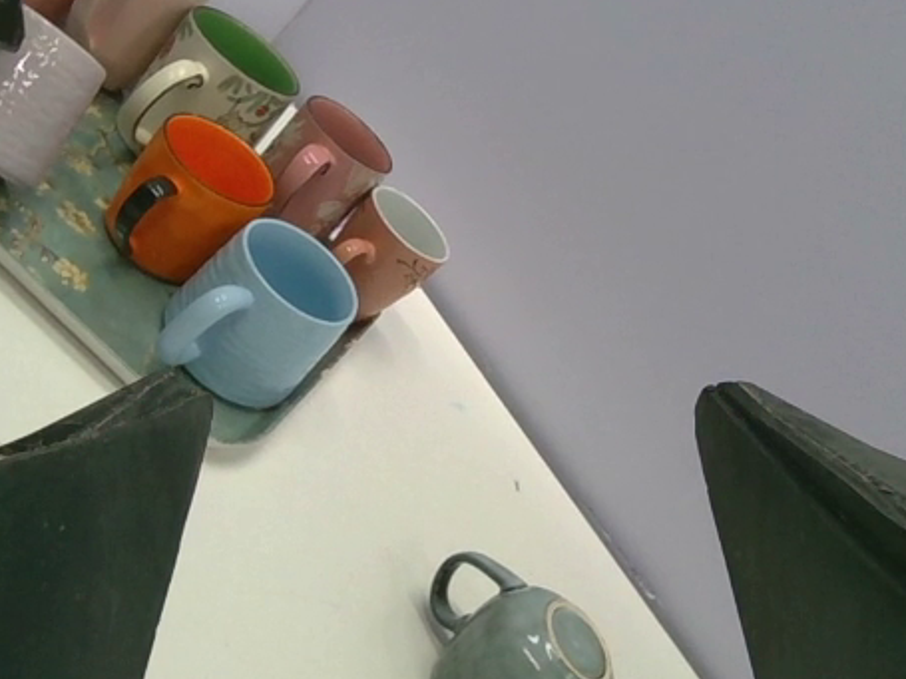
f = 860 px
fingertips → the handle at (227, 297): 15 in
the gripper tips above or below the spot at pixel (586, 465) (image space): above
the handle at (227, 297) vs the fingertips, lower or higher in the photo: higher
